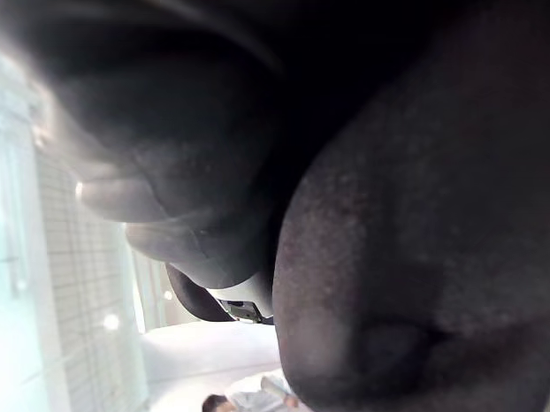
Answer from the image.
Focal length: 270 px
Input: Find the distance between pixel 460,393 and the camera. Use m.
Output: 0.063
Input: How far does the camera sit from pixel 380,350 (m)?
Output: 0.066
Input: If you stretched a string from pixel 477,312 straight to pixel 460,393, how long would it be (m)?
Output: 0.022
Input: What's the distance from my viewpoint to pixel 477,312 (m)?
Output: 0.059
